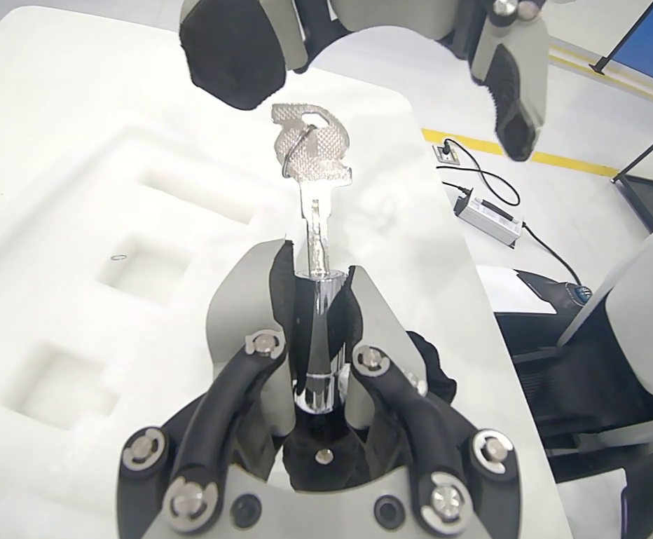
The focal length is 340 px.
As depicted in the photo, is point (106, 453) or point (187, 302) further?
point (187, 302)

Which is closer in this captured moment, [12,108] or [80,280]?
[80,280]

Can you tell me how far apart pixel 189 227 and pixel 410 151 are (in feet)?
1.176

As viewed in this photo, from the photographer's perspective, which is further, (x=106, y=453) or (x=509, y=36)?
(x=106, y=453)

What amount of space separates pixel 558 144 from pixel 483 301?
231.0cm

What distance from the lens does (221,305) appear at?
0.103m

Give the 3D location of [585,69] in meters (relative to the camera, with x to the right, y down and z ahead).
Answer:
(2.475, -1.916, 3.090)

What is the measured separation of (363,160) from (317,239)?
1.173ft

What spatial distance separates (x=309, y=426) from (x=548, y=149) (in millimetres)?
2469

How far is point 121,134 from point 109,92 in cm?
12.3

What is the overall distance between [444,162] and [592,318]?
1.227 metres

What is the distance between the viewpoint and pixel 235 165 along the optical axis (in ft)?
1.029

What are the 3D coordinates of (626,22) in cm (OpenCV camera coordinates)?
(267.5, -220.5, 278.1)

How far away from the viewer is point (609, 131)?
95.68 inches

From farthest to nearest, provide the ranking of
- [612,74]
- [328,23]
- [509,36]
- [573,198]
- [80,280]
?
1. [612,74]
2. [573,198]
3. [80,280]
4. [328,23]
5. [509,36]

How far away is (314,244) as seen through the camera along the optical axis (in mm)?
124

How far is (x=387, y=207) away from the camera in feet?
1.351

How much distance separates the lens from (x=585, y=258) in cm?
154.7

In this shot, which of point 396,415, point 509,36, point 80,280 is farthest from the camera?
point 80,280

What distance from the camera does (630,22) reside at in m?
2.782

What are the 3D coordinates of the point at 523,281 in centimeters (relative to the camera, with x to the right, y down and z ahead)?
(44.6, 2.7, 75.7)

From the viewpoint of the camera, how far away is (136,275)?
9.47 inches

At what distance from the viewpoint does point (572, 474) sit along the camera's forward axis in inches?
20.67
